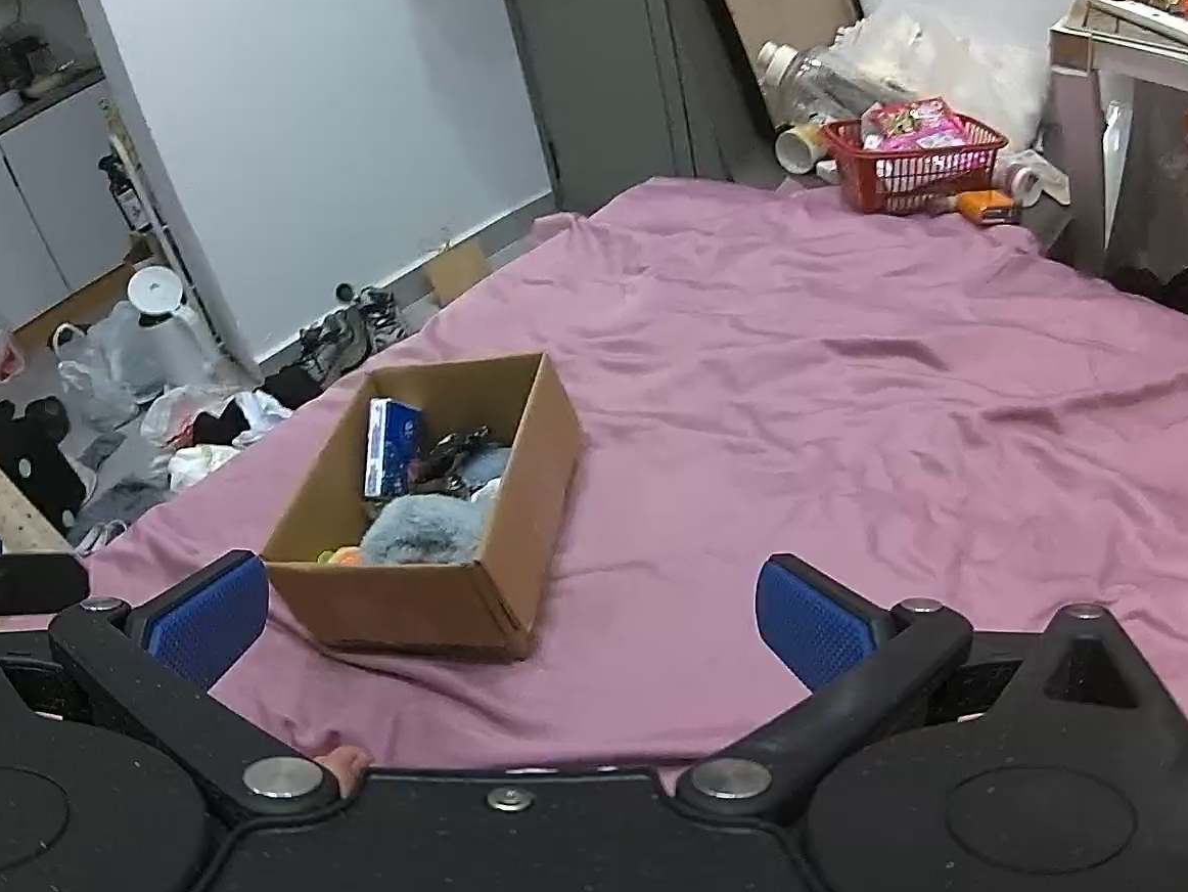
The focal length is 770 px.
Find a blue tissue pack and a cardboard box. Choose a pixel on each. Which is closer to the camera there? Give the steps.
Blue tissue pack: at (394, 426), depth ≈ 57.0 cm
Cardboard box: at (478, 611), depth ≈ 41.8 cm
Comparison: 41.8 < 57.0
Answer: cardboard box
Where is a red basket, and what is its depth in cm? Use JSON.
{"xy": [876, 181], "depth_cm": 75.8}
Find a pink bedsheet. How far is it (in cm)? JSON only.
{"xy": [916, 407], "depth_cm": 49.8}
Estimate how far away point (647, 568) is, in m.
0.477
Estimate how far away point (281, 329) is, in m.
1.690
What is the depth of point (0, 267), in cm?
220.4
